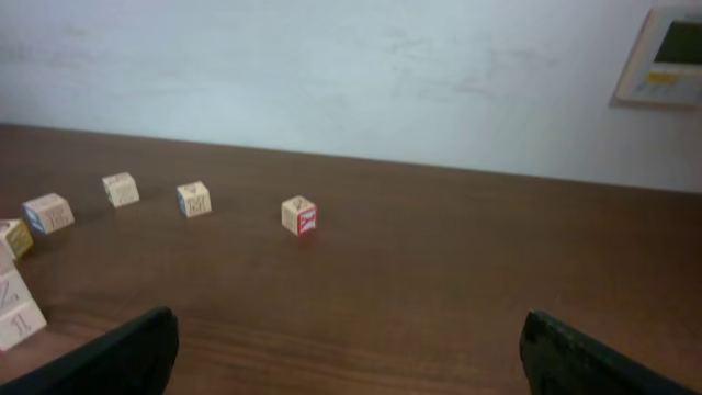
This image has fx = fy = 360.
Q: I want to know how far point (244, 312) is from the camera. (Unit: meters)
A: 0.316 meters
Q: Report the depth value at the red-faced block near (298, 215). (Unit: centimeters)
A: 40.8 centimeters
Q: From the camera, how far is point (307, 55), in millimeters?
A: 565 millimeters
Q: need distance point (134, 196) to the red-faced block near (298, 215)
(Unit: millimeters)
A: 230 millimeters
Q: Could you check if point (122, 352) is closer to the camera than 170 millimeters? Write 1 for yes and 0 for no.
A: 1
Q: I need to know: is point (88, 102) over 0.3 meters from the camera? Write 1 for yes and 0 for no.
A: 1
